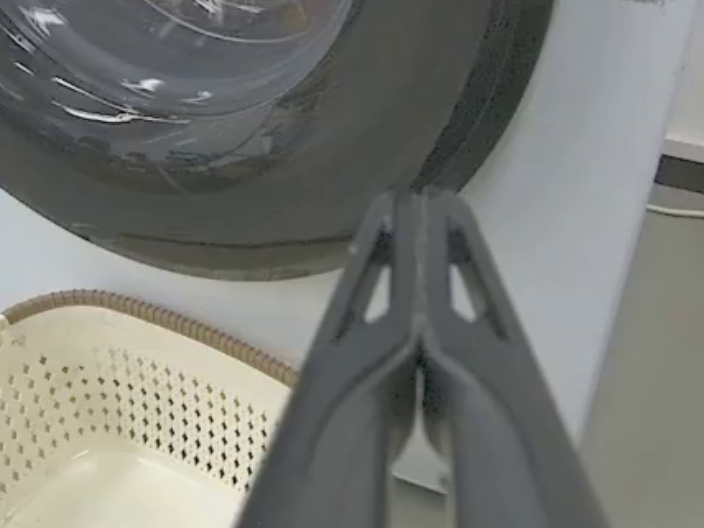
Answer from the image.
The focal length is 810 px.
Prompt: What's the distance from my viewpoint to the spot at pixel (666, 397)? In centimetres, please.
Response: 75.5 centimetres.

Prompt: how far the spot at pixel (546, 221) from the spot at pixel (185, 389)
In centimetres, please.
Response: 33.3 centimetres.

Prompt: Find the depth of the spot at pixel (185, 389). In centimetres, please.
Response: 64.6 centimetres.

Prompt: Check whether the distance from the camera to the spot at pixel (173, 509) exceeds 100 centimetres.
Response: Nope.

